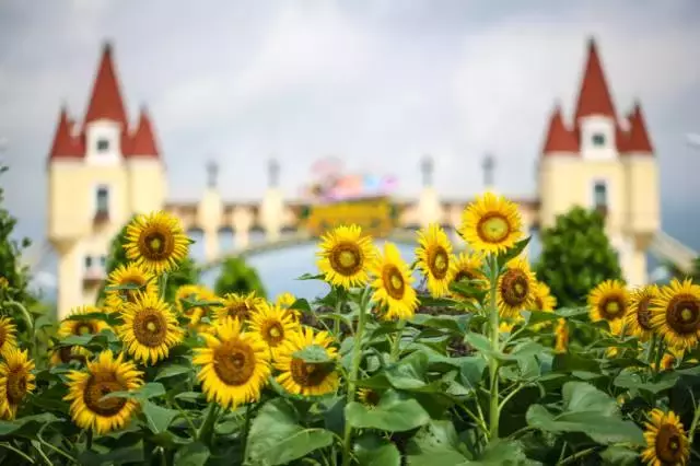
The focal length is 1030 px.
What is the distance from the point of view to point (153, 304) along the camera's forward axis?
249 cm

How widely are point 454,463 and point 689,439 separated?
0.57 metres

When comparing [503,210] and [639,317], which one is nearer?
[503,210]

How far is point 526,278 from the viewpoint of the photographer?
2.57 metres

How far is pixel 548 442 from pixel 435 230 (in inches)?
22.9

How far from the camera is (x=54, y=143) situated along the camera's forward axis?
101 ft

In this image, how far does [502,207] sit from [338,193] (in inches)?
1096

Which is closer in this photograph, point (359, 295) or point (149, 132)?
point (359, 295)

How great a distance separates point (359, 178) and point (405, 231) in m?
2.14

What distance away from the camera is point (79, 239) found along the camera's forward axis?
30.5 meters

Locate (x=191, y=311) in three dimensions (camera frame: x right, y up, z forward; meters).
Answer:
(-0.50, -0.25, 3.23)

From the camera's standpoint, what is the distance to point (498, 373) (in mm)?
2373

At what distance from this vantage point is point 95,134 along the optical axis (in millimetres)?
30703

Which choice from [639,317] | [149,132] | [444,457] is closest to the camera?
[444,457]

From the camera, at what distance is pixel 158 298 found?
8.62ft

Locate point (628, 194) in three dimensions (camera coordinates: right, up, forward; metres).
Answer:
(8.13, 1.13, 30.00)

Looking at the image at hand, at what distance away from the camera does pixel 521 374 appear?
8.23 feet

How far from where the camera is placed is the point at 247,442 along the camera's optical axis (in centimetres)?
213

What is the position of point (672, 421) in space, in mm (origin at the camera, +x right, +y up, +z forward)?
(712, -417, 2271)

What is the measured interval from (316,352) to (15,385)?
80 cm

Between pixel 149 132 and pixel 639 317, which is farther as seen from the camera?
pixel 149 132

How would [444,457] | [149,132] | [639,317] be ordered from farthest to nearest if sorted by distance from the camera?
[149,132], [639,317], [444,457]

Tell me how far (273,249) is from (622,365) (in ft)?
90.1
